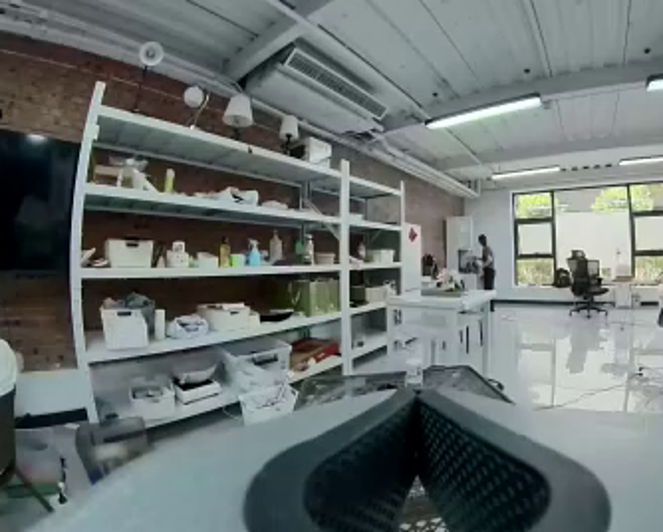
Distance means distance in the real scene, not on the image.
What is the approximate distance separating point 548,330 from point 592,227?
2742 mm

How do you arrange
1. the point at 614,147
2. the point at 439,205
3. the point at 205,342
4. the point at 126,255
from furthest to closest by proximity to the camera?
the point at 439,205 > the point at 614,147 > the point at 205,342 > the point at 126,255

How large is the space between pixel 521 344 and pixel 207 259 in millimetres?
3285

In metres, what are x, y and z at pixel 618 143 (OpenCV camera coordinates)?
(3.804, -1.663, 2.682)

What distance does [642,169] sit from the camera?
3.51 meters

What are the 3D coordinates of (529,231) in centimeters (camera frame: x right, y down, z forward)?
(385.5, -66.3, 503.3)

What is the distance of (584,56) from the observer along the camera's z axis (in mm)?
1594

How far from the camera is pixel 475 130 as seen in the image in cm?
342.0

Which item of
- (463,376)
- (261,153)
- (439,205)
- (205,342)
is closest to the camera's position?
(463,376)

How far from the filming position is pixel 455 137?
3685 millimetres

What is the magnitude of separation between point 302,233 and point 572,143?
3902 mm

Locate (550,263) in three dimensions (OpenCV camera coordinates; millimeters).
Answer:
(4181, -5, 4778)

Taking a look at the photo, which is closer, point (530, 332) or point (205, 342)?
point (205, 342)

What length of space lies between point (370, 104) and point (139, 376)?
2.91 m

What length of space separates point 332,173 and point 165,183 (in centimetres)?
130.7

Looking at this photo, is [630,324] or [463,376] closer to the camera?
[463,376]

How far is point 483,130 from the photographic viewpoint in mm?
3362

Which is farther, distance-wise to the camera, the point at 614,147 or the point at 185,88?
the point at 614,147

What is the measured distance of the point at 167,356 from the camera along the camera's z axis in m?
2.11

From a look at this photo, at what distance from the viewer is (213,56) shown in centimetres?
230.8

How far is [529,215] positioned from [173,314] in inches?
233.29

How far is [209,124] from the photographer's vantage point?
2374mm

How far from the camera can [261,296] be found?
275.1 centimetres
